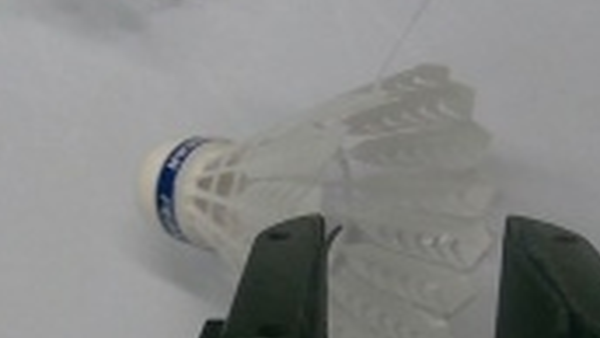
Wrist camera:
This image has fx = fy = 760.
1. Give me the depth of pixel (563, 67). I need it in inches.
Roughly 7.7 inches from the viewpoint.
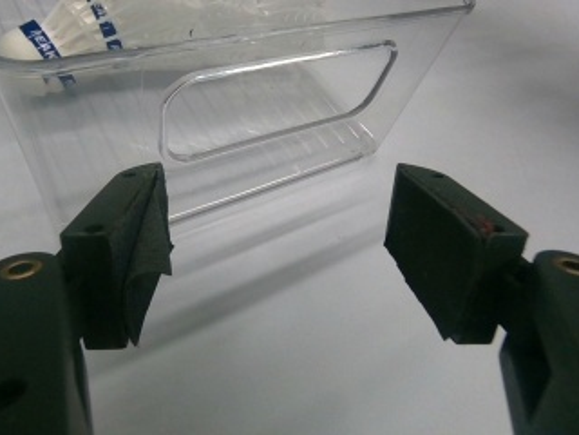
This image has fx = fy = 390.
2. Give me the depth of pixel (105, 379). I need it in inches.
Roughly 4.6 inches from the viewpoint.
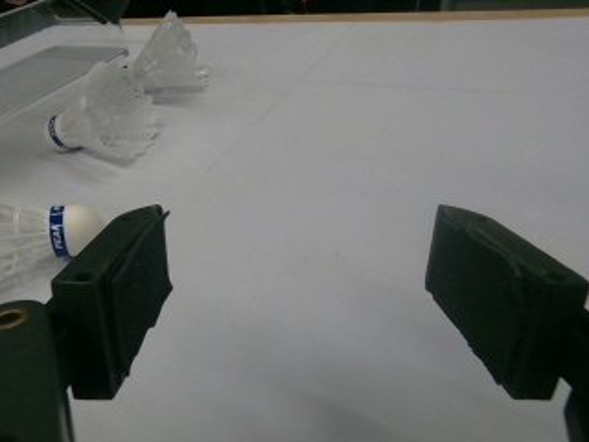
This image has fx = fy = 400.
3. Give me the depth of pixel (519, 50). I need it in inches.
Roughly 13.0 inches from the viewpoint.
